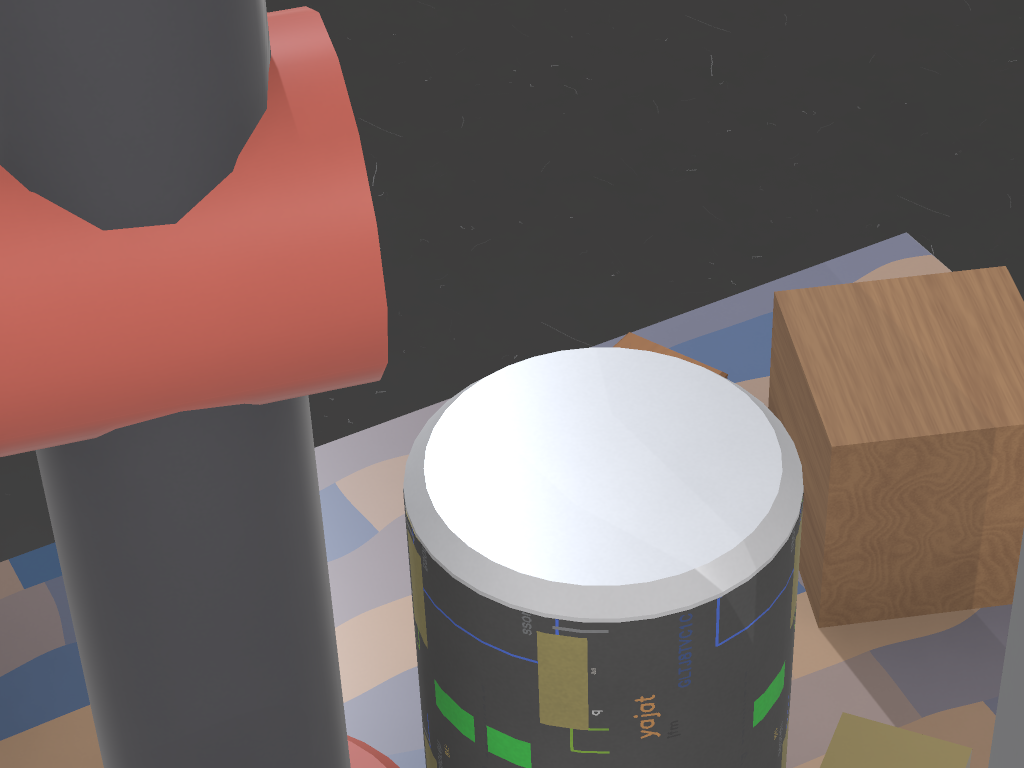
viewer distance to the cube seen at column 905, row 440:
51.4 centimeters
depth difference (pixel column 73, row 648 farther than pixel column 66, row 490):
17.8 centimeters
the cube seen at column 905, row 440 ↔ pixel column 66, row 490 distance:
21.2 centimeters
